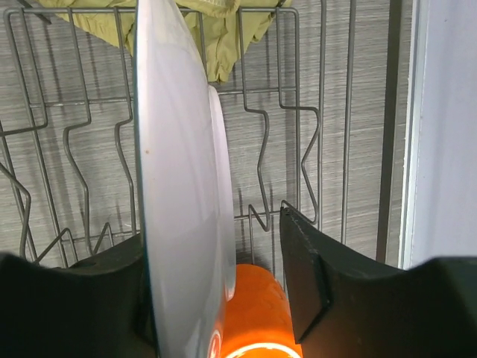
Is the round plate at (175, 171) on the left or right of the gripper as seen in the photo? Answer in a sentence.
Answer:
The lateral correction needed for the round plate at (175, 171) is to the left.
